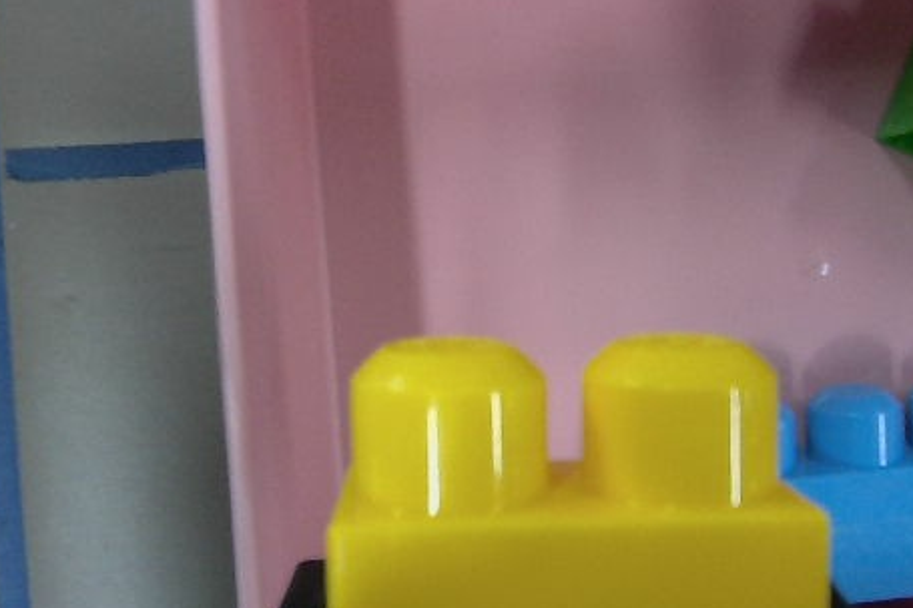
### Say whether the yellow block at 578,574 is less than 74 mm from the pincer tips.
Yes

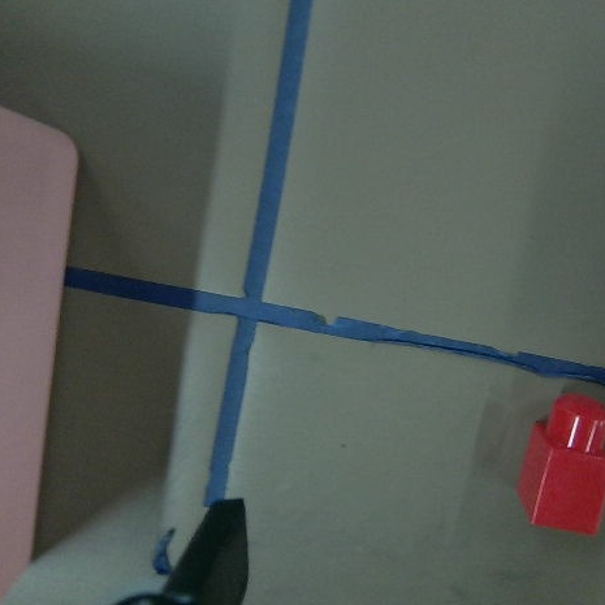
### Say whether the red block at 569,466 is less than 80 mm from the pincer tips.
No

